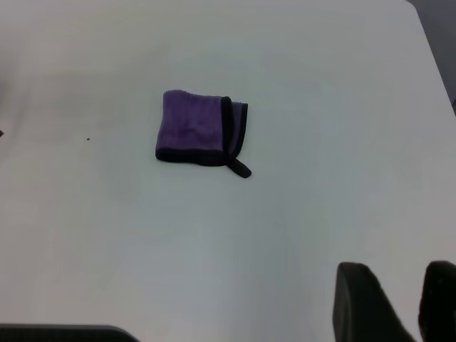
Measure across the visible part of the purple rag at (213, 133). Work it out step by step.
Actual span ≈ 11.3 cm
Opposite edges: (160, 126), (243, 138)
Span in pixels = sqrt((243 - 160)^2 + (138 - 126)^2) = 84 px
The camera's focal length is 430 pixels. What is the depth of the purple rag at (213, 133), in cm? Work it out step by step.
Distance = focal length * actual span / span in pixels = 430 * 11.3 / 84 = 57.8 cm
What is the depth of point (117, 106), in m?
0.619
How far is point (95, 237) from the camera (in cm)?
51.0
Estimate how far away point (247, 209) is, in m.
0.534
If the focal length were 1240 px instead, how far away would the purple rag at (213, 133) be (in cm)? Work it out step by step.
Distance = focal length * actual span / span in pixels = 1240 * 11.3 / 84 = 166.8 cm
